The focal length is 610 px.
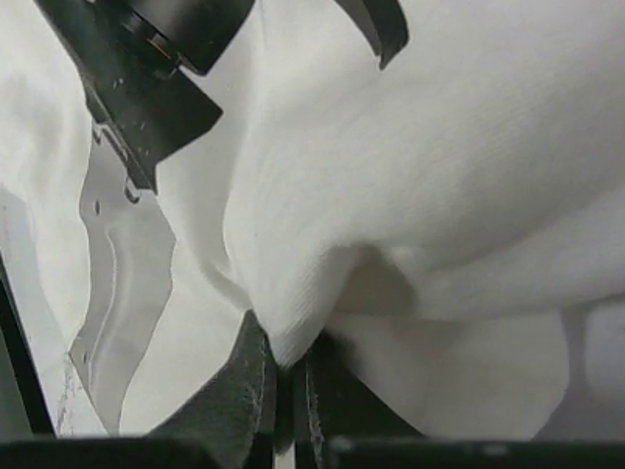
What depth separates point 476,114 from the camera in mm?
96

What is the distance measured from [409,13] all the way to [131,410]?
0.471ft

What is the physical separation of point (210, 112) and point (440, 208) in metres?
0.063

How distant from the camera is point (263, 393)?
94 millimetres

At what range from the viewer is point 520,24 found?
0.095 meters

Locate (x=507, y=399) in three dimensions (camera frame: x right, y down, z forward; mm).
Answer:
(37, 31, 116)

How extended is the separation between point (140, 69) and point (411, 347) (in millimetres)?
90

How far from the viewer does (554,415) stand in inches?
4.39

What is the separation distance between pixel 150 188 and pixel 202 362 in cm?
4.9

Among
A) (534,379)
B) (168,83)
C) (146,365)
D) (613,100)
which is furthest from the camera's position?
(146,365)

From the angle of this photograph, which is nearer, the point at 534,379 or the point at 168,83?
the point at 534,379

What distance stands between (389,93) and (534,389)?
0.198ft

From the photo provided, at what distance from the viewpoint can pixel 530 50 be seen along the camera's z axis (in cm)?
9.3

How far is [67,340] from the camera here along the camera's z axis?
0.213m

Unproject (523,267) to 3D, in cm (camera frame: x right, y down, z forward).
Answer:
(3.6, 0.6, 10.4)

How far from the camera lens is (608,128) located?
90mm

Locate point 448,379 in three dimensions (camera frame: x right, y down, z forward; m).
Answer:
(0.027, 0.029, 0.121)

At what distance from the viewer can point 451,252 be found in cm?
10.6

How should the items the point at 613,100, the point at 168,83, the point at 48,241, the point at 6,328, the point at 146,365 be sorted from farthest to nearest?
the point at 6,328
the point at 48,241
the point at 146,365
the point at 168,83
the point at 613,100

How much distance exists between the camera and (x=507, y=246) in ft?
0.338

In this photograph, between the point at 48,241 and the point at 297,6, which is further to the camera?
the point at 48,241

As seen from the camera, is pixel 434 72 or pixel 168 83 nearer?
pixel 434 72
